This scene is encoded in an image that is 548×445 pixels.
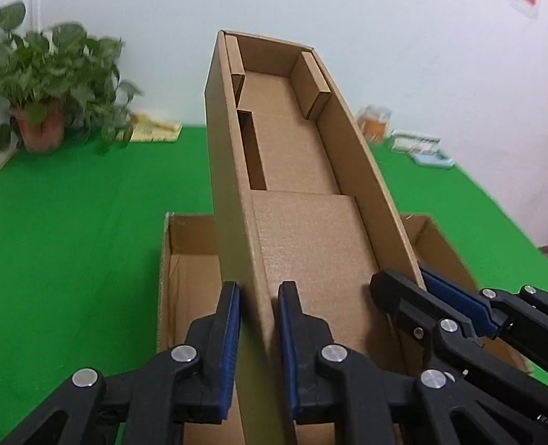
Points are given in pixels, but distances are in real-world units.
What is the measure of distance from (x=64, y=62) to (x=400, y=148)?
974mm

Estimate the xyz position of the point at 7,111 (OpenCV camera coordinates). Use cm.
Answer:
(-72.1, -28.9, 61.5)

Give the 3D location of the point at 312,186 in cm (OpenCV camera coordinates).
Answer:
(2.2, -2.1, 18.7)

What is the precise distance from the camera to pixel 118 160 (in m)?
0.699

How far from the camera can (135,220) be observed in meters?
0.543

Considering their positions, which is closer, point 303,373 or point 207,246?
point 303,373

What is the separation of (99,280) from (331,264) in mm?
397

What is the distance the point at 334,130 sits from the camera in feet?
0.658

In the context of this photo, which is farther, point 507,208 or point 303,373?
point 507,208

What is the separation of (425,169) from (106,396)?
987 millimetres

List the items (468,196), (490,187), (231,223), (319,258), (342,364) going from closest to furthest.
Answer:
1. (342,364)
2. (231,223)
3. (319,258)
4. (468,196)
5. (490,187)

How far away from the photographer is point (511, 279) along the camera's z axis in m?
0.549

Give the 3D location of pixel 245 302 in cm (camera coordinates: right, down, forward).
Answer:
(-1.0, 2.9, 11.3)

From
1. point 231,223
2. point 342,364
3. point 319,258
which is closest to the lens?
point 342,364

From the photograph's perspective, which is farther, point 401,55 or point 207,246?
point 401,55

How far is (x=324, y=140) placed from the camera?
8.24 inches

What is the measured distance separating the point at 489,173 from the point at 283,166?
1463 mm

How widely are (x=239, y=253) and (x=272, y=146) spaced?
9.3cm

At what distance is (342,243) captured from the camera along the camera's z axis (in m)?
0.161

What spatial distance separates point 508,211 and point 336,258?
1834 mm

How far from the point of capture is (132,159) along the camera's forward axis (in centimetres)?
71.0

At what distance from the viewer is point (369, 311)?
14.5cm

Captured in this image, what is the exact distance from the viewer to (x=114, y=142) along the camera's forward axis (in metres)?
0.765
